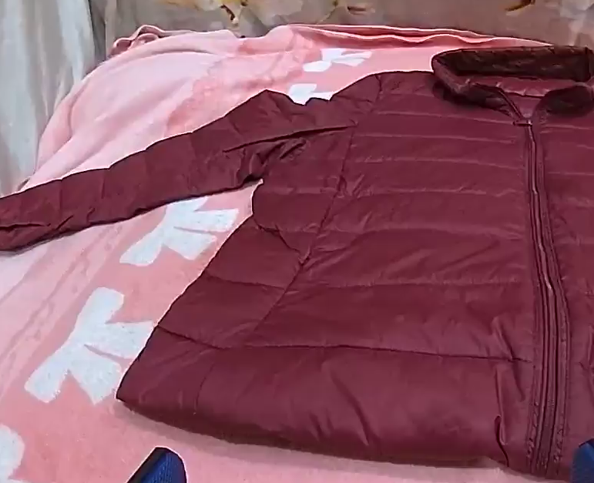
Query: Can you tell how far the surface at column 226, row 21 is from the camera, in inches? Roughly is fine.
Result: 32 in
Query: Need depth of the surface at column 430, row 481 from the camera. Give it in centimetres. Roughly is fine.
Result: 20 cm
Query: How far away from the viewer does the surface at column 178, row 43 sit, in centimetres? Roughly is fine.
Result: 75 cm
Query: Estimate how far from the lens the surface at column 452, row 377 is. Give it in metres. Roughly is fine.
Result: 0.21 m
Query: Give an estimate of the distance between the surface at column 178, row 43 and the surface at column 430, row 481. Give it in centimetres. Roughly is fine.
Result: 77 cm
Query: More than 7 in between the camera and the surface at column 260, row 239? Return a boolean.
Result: True
